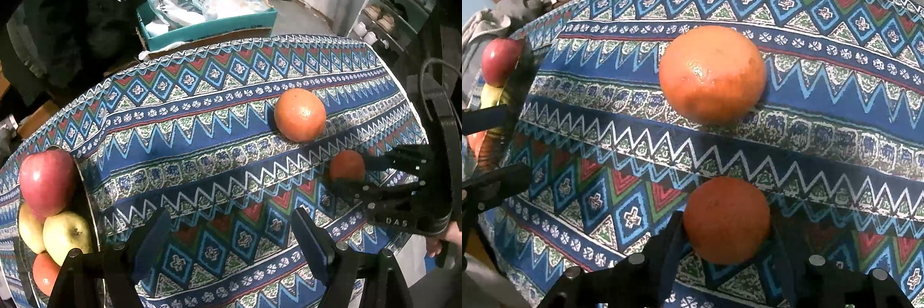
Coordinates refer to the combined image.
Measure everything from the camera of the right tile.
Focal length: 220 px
direct distance the large orange near <712, 73>–the small orange near <727, 219> (cm): 7.2
the large orange near <712, 73> depth value (cm): 10.7
width of the small orange near <727, 219> (cm): 4.2
